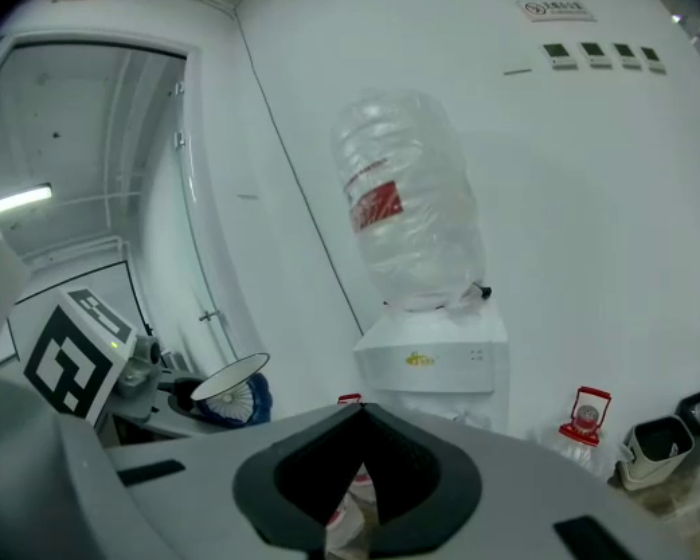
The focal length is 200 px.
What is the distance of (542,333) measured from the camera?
1.404 feet

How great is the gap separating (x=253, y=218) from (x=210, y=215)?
17.1 centimetres

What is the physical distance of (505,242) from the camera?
0.448m

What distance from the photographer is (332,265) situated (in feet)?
2.342

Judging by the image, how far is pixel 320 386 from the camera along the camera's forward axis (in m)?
0.873

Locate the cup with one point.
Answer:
[229,382]

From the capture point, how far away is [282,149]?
2.327 feet

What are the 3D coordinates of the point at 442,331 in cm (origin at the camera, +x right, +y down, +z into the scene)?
(16.8, 9.2, 33.8)

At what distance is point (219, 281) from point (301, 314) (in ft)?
1.149

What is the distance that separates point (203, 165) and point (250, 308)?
0.581 m

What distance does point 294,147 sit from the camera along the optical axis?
2.232ft

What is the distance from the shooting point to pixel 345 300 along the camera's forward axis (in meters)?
0.721

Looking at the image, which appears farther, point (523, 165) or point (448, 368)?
point (523, 165)

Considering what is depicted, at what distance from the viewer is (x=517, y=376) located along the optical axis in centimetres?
47.8

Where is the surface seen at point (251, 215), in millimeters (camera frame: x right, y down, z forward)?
(-400, -265, 785)

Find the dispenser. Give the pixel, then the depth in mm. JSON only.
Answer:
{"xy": [429, 356], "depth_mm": 326}

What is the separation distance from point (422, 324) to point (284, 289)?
2.052ft

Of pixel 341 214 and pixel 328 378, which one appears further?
pixel 328 378

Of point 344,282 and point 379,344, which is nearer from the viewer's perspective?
point 379,344
